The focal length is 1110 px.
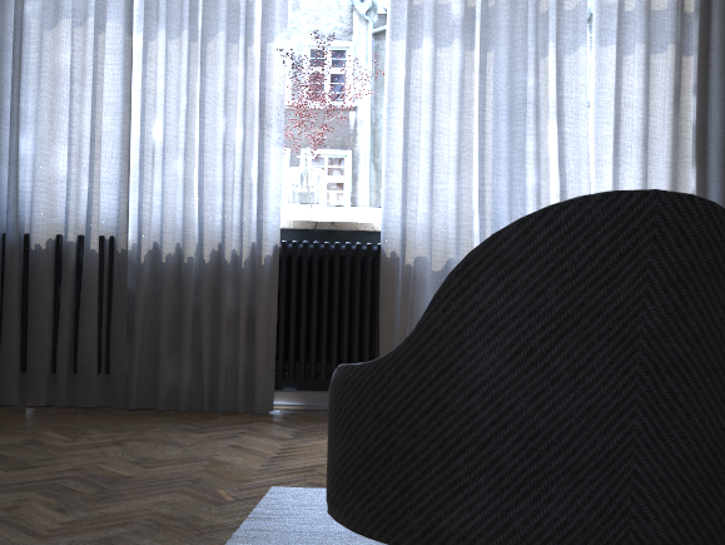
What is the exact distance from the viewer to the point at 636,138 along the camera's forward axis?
468cm

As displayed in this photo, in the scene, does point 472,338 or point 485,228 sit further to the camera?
point 485,228

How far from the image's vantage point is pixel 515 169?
15.3 ft

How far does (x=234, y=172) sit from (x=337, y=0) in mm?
1001

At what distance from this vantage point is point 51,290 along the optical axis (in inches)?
195

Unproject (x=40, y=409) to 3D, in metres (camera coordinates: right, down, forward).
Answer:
(-1.36, 0.58, 4.88)

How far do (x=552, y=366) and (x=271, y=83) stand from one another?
12.0ft

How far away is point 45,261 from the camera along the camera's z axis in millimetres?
4922

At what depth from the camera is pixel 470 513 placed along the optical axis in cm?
135

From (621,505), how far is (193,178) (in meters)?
3.71

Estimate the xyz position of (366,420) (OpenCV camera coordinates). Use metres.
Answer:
(0.01, 0.19, 1.45)

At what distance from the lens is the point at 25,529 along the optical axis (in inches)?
114

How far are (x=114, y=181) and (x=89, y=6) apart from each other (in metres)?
0.77

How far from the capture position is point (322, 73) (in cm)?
478

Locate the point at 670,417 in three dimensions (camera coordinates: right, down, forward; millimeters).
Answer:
(374, 177, 1326)

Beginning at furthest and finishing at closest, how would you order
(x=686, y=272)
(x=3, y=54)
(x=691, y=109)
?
(x=3, y=54) → (x=691, y=109) → (x=686, y=272)

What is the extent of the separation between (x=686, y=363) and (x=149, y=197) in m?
3.77

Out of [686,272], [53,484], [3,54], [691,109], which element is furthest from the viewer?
[3,54]

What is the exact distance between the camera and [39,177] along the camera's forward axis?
16.1 ft

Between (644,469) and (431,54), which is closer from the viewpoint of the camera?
(644,469)

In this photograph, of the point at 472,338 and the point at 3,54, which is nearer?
the point at 472,338

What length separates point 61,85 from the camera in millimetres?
4937

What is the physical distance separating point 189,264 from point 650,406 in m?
3.67
